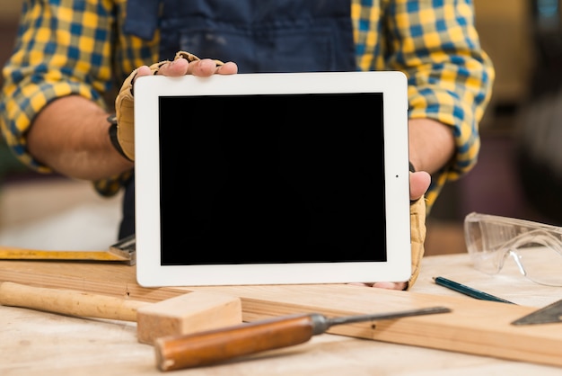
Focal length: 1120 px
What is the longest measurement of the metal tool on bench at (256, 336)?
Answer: Maybe 22.7 centimeters.
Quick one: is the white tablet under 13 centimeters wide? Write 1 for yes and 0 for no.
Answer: 0
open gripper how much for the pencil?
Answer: 0.7 centimeters or so.
